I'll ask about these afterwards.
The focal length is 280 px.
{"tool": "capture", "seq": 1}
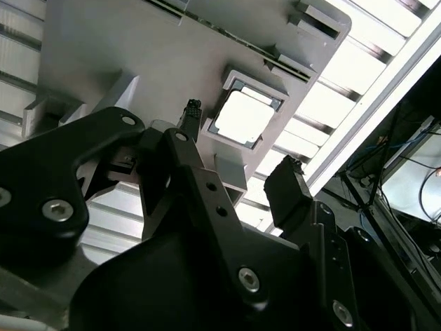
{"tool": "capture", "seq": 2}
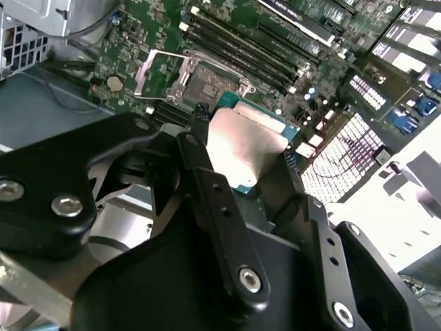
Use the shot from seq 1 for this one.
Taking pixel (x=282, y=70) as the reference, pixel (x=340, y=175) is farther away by 1017 mm.
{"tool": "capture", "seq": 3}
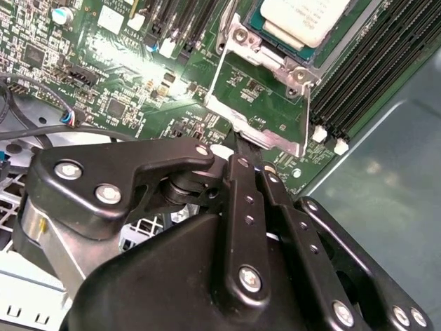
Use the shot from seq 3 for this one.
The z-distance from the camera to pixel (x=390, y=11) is 164 mm.
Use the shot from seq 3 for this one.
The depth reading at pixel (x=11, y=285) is 177 mm.
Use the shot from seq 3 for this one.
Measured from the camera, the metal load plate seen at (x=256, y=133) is 158 mm away.
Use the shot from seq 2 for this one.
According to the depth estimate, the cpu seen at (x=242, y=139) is 143 mm from the camera.
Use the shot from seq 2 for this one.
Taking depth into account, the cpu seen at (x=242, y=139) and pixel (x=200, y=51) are 231 mm apart.
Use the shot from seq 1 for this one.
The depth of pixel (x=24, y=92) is 245 mm.
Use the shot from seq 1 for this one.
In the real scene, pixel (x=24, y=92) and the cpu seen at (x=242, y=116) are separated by 197 mm, point to point.
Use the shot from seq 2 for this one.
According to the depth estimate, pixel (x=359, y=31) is 316 mm from the camera.
